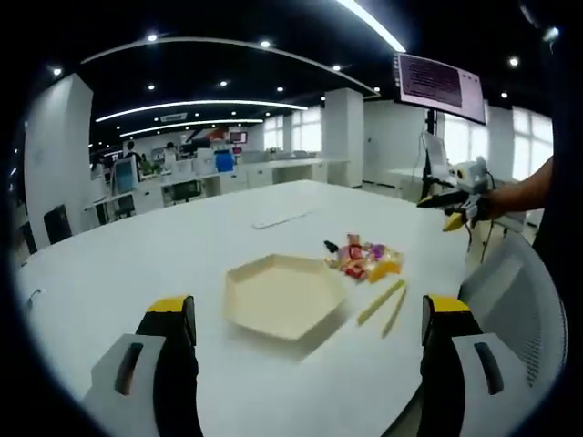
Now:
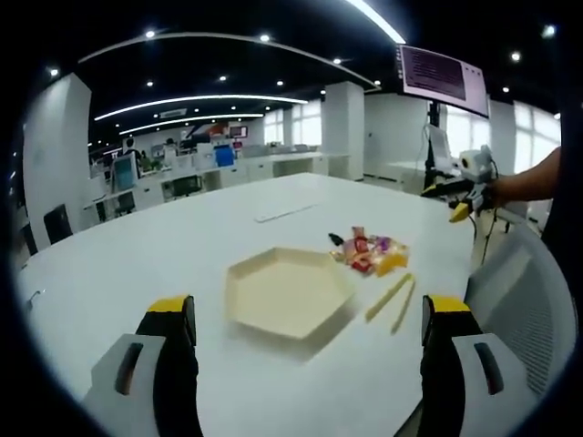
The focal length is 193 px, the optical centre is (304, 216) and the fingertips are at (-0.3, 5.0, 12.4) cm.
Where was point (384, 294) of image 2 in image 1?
[376, 299]
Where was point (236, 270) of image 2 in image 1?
[235, 274]
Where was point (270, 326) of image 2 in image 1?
[266, 328]
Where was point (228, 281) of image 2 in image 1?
[227, 284]
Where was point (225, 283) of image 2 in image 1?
[224, 286]
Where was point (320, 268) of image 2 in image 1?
[314, 274]
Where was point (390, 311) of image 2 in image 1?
[382, 316]
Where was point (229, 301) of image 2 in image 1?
[227, 304]
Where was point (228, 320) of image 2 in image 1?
[227, 322]
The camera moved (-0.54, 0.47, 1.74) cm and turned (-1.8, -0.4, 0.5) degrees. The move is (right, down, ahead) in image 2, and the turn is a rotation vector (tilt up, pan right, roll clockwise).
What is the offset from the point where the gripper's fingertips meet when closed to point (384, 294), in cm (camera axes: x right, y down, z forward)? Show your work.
Same point in image 1: (376, 299)
Lens distortion: too large to triangulate
Estimated depth ≈ 29.0 cm
Right of the camera ≈ 13.7 cm
Down from the camera ≈ 13.4 cm
From the fingertips = (right, down, depth) − fingertips = (13.7, 13.4, 29.0) − (-0.3, 5.0, 12.4) = (14.0, 8.4, 16.6) cm
Would the fingertips close on that exact spot? no
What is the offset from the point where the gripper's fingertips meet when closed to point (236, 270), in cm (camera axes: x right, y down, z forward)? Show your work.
Same point in image 1: (235, 274)
Lens distortion: small
With the camera's turn undone = (235, 274) rotated by (1.8, 0.4, -0.5) degrees = (238, 268)
Shift in x = 238 − 236 = 2 px, too small to triangulate
Estimated depth ≈ 33.0 cm
Right of the camera ≈ -12.7 cm
Down from the camera ≈ 10.1 cm
From the fingertips = (right, down, depth) − fingertips = (-12.7, 10.1, 33.0) − (-0.3, 5.0, 12.4) = (-12.4, 5.1, 20.6) cm
Would the fingertips close on that exact spot? no
